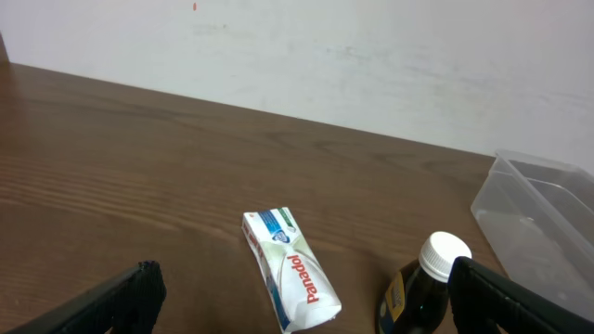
The camera sees the white cap seen at (444,254) at a depth of 20.3 centimeters.
The camera sees the spot at pixel (577,194) at a depth of 40.6 centimeters.
The camera sees the white Panadol packet seen at (290,270) at a depth of 26.3 centimeters.
The camera sees the spot at pixel (60,188) at a depth of 33.7 centimeters.
The camera sees the spot at pixel (319,188) at a depth of 43.2 centimeters.
The camera sees the spot at pixel (274,154) at a depth of 48.7 centimeters.
Depth comparison of the spot at pixel (348,294) and the spot at pixel (355,93): the farther is the spot at pixel (355,93).
